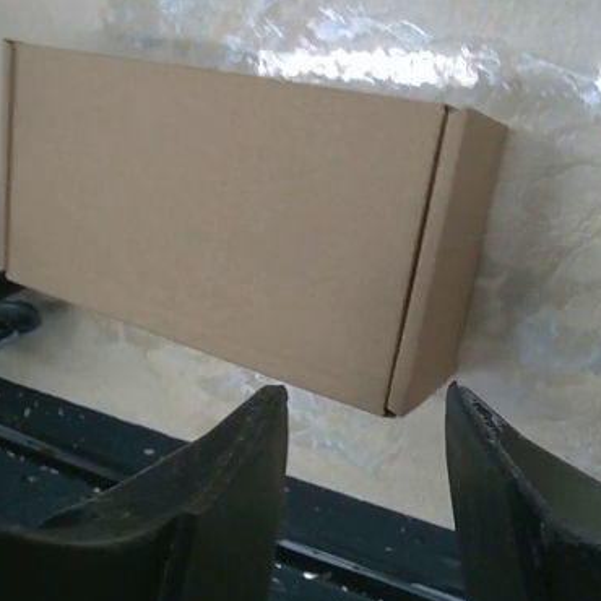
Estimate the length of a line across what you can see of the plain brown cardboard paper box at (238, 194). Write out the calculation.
Real size ≈ 8.9 cm
Edge pixels: (214, 354), (257, 78)
Size in the image = √((257 − 214)² + (354 − 78)²) = 279 px
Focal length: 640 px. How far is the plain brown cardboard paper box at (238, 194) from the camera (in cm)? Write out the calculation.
Depth = focal length × real size / size in the image = 640 × 8.9 / 279 = 20.4 cm
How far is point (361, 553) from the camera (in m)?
0.269
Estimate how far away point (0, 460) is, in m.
0.358
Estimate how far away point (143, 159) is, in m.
0.214
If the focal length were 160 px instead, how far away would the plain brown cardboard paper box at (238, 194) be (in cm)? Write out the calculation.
Depth = focal length × real size / size in the image = 160 × 8.9 / 279 = 5.1 cm
